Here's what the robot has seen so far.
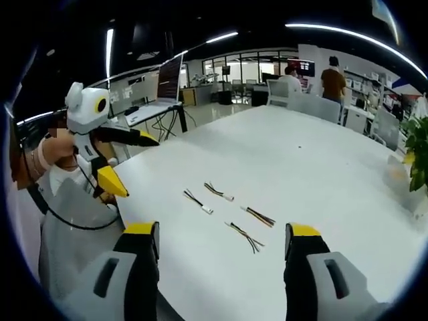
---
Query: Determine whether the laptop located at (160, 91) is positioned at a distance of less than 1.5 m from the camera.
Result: yes
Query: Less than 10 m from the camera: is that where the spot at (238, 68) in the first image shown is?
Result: yes
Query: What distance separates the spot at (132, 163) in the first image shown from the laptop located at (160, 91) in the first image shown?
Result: 0.49 m
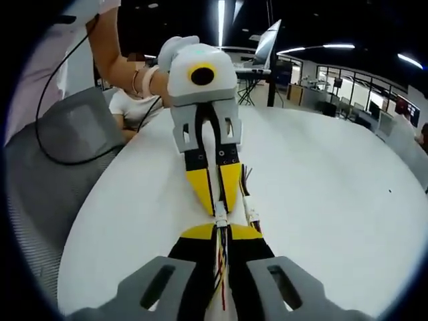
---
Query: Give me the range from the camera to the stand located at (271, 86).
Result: It's roughly 0.59 m from the lens.
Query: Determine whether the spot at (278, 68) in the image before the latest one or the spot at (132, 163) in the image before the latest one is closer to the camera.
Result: It's the spot at (132, 163) in the image before the latest one.
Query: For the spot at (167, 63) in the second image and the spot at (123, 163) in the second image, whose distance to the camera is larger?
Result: The farther one is the spot at (123, 163) in the second image.
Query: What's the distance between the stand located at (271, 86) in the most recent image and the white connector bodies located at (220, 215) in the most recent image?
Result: I get 0.68 m.
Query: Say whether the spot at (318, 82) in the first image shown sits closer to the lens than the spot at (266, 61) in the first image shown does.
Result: yes
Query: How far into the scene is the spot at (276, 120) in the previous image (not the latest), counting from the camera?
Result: Its depth is about 0.75 m.
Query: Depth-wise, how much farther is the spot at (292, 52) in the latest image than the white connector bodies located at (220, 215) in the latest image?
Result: I'd say 3.73 m.
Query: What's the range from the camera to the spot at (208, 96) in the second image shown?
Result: That's 0.14 m.
